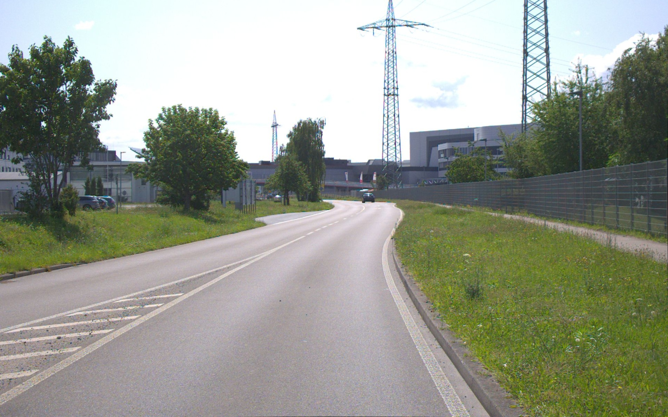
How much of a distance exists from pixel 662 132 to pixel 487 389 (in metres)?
50.3

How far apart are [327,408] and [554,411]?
1826 mm

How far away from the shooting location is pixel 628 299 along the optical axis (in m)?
14.2

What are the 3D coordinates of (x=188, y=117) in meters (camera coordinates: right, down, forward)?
(-8.09, -4.87, 67.48)

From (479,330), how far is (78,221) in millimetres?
32416

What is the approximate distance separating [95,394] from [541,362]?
3.39m

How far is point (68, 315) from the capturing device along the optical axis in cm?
1545

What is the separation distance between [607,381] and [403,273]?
1384 centimetres

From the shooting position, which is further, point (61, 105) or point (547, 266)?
point (61, 105)

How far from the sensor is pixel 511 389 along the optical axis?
8257 mm

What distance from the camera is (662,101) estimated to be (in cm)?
5438

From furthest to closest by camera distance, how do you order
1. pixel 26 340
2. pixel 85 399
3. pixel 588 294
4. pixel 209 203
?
1. pixel 209 203
2. pixel 588 294
3. pixel 26 340
4. pixel 85 399

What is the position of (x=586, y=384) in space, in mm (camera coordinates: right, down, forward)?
(1738, 1223, 8155)

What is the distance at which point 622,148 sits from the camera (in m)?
55.9

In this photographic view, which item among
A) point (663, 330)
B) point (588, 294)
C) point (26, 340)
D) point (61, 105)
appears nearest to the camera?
point (663, 330)

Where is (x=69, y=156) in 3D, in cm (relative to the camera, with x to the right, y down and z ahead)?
(-943, -172, 4287)

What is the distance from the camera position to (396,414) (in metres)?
8.35

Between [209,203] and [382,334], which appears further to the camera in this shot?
[209,203]

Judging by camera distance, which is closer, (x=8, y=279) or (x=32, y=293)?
(x=32, y=293)

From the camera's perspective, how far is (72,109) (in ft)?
136

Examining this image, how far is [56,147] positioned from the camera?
4235 centimetres

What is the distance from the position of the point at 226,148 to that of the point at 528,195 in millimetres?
17521

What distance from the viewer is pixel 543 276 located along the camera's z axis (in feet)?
58.8
